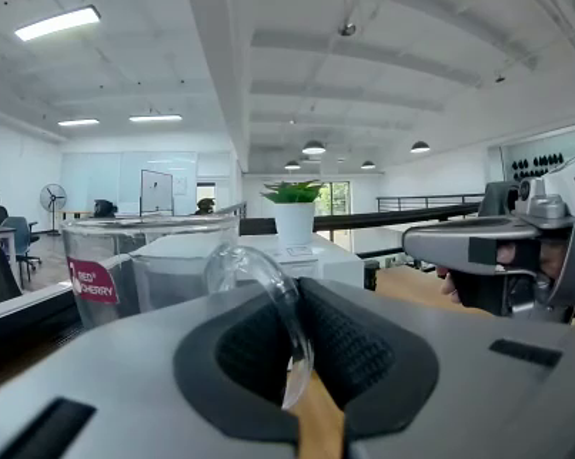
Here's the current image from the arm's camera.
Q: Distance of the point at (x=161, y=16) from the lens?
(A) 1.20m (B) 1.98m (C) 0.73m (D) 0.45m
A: B
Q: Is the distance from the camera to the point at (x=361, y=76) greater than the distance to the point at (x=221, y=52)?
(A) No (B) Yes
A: B
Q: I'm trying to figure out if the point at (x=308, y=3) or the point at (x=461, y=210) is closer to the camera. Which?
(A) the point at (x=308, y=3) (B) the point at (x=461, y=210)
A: B
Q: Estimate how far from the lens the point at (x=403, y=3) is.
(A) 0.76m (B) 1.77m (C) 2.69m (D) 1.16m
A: B
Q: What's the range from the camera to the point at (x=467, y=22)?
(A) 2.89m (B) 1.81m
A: B
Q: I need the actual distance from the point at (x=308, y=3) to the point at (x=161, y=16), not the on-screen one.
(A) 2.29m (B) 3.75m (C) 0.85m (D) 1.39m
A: A
